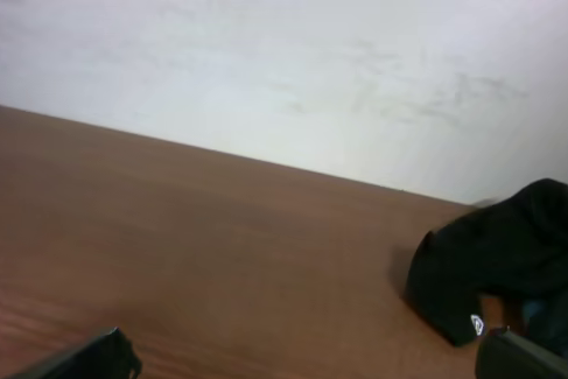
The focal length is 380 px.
Determine the axial distance between the fingertips and the black garment @ column 560, row 238. (in centimetres) No need to be exact.
28 cm
State the lateral offset of the black garment @ column 560, row 238 with respect to the gripper tips. (in centimetres) No need to be exact.
right: 27 cm
